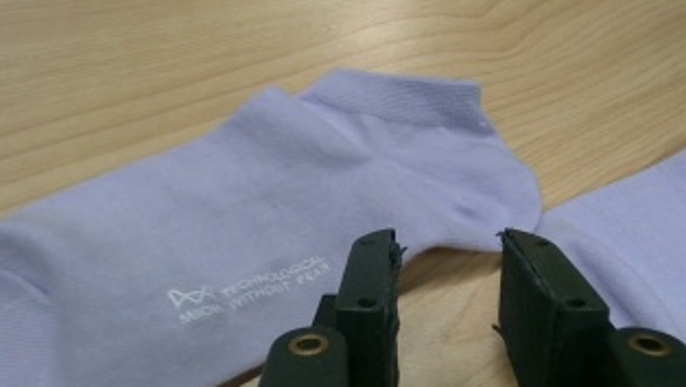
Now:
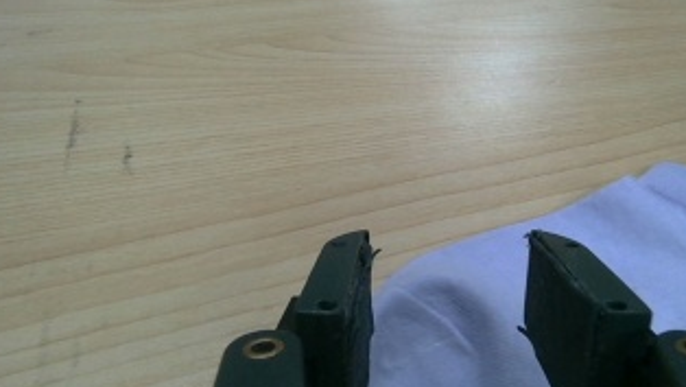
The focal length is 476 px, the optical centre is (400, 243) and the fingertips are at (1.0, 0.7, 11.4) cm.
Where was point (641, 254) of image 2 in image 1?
[285, 168]
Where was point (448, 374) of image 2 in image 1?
[24, 335]
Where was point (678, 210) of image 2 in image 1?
[335, 117]
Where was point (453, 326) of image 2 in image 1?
[24, 281]
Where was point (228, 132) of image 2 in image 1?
out of view
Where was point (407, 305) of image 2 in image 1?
out of view
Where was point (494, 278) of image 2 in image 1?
[104, 220]
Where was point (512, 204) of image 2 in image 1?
[157, 137]
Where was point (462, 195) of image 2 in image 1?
[95, 135]
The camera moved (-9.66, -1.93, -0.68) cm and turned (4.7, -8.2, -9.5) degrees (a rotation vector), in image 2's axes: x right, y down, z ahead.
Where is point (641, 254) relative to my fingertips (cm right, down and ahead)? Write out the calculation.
Same point in image 1: (285, 168)
Lens distortion: small
Without the rotation = (285, 168) rotated by (-4.7, 8.2, 9.5) degrees = (366, 197)
Shift in x = 366 − 641 = -275 px
Pixels from centre = 366 − 400 = -34 px
Depth = (focal length × move right − pixels from centre × move ahead) / shift = (476 × (-9.66) − (-34) × (-0.68)) / (-275) = (-4598.16 − 23.12) / (-275) = -4621.28 / (-275) = 16.8 cm
Right of the camera = (x − centre x) × depth / focal length = (641 − 400) × 16.8 / 476 = 8.5 cm
Down from the camera = (y − centre y) × depth / focal length = (254 − 243) × 16.8 / 476 = 0.4 cm
Offset = (right, down, depth) − fingertips = (8.5, 0.4, 16.8) − (1.0, 0.7, 11.4) = (7.5, -0.3, 5.4) cm
Between the fingers? no
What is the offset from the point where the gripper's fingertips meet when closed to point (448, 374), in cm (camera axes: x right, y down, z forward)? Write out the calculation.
Same point in image 1: (24, 335)
Lens distortion: small
Without the rotation = (24, 335) rotated by (-4.7, 8.2, 9.5) degrees = (108, 312)
Shift in x = 108 − 448 = -340 px
Pixels from centre = 108 − 400 = -292 px
Depth = (focal length × move right − pixels from centre × move ahead) / shift = (476 × (-9.66) − (-292) × (-0.68)) / (-340) = (-4598.16 − 198.56) / (-340) = -4796.72 / (-340) = 14.1 cm
Right of the camera = (x − centre x) × depth / focal length = (448 − 400) × 14.1 / 476 = 1.4 cm
Down from the camera = (y − centre y) × depth / focal length = (374 − 243) × 14.1 / 476 = 3.9 cm
Offset = (right, down, depth) − fingertips = (1.4, 3.9, 14.1) − (1.0, 0.7, 11.4) = (0.4, 3.2, 2.7) cm
Between the fingers? no
